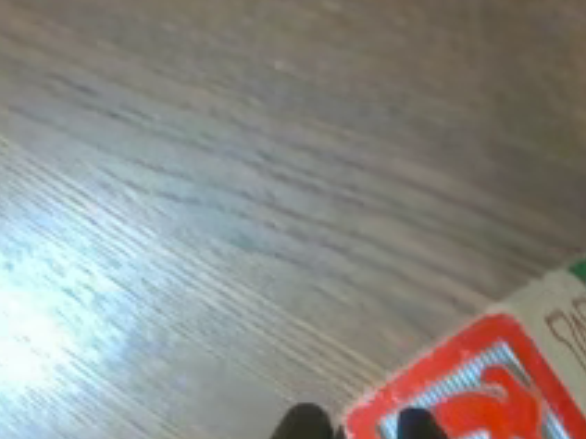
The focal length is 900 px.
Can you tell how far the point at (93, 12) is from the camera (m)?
It's roughly 0.265 m from the lens.
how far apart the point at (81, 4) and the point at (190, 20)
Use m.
They're about 0.041 m apart.
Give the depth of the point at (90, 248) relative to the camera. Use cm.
Maybe 27.1 cm.
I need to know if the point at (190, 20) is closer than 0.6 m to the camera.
yes
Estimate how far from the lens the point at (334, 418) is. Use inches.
Depth: 9.1 in.
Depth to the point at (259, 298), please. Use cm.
Its depth is about 24.1 cm.
